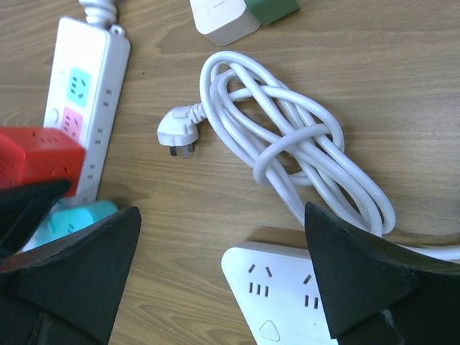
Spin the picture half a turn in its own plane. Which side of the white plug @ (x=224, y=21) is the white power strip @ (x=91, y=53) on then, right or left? right
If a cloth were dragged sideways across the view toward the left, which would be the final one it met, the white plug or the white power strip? the white power strip
